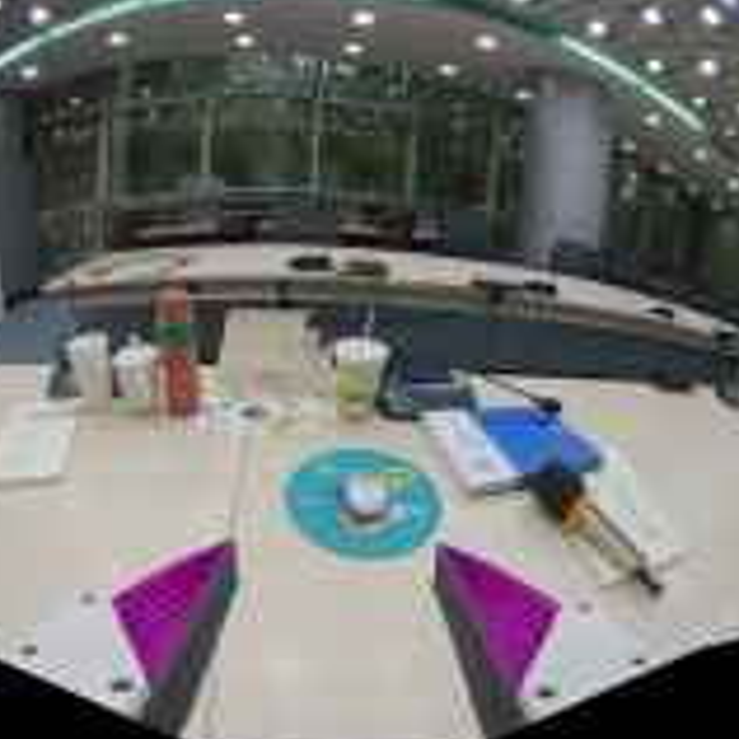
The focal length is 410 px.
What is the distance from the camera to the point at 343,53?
385.3 centimetres

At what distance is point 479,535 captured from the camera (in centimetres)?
50.5

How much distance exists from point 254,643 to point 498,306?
1.891m

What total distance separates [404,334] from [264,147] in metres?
3.721

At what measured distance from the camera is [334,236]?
2747 millimetres

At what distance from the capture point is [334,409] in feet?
2.509

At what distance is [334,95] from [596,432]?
527.0 cm

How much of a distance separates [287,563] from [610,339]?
3106 millimetres

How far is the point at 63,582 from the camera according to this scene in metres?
0.325

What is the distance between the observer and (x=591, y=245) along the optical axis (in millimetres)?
3713

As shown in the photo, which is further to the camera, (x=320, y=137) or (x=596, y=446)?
(x=320, y=137)

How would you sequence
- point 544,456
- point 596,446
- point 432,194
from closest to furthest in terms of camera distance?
point 544,456 < point 596,446 < point 432,194

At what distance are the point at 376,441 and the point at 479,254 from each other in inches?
124.77

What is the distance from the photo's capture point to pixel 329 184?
5.015 metres

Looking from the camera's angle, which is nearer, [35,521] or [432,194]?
[35,521]

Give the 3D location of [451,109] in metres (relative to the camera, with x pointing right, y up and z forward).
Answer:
(1.213, 3.654, 4.814)

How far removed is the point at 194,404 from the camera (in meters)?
0.684

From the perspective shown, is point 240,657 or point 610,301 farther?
point 610,301

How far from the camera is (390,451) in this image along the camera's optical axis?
663 mm

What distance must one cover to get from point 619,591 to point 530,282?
6.067 feet

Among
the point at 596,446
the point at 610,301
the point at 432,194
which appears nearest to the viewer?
the point at 596,446

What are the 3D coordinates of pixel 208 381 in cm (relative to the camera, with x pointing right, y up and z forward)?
(-33.5, -2.1, 80.8)

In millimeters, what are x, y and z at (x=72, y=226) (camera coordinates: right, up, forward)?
(-3870, 1996, 4114)
